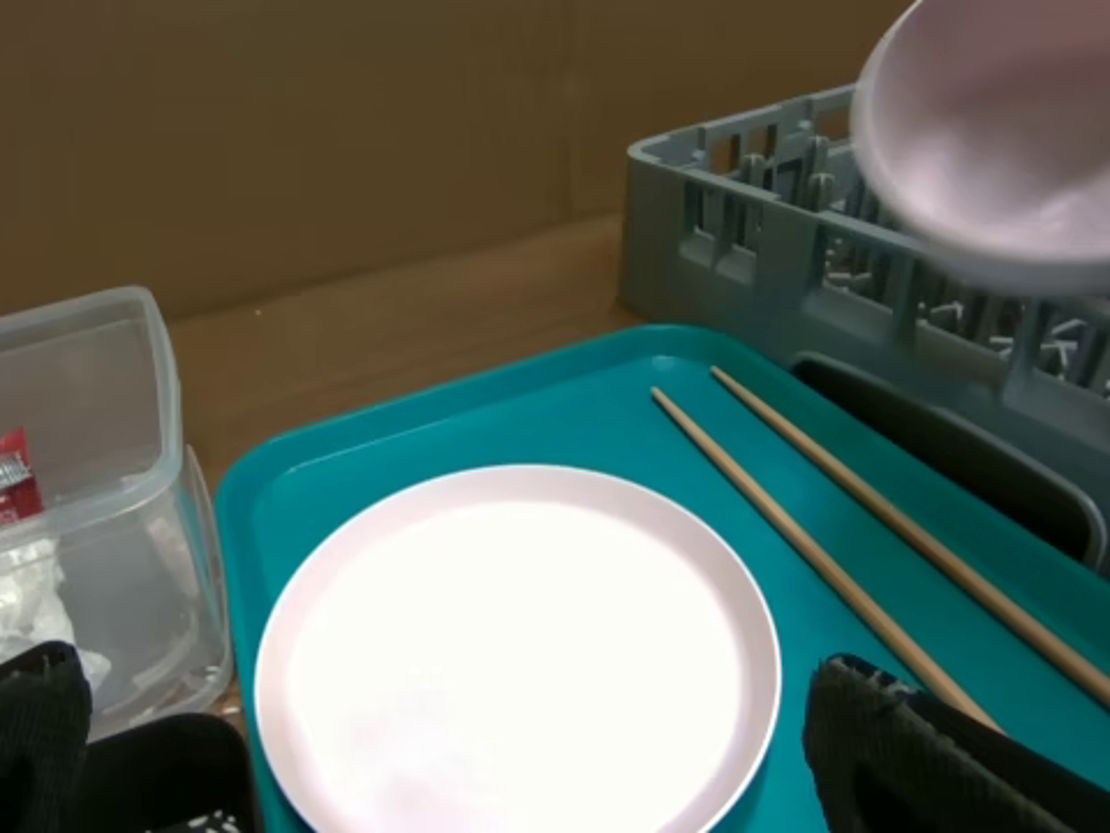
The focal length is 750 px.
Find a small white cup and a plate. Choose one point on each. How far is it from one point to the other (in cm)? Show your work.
Small white cup: pixel (1020, 96), depth: about 25.5 cm
Plate: pixel (519, 679), depth: about 27.8 cm
Gap in the image plane: about 26.9 cm
Depth gap = 27.8 - 25.5 = 2.3 cm
Total distance = sqrt(gap in the image plane^2 + depth gap^2) = sqrt(26.9^2 + 2.3^2) = 27.0 cm
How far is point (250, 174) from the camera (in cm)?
55.5
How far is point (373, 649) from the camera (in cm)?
29.6
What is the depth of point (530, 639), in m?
0.29
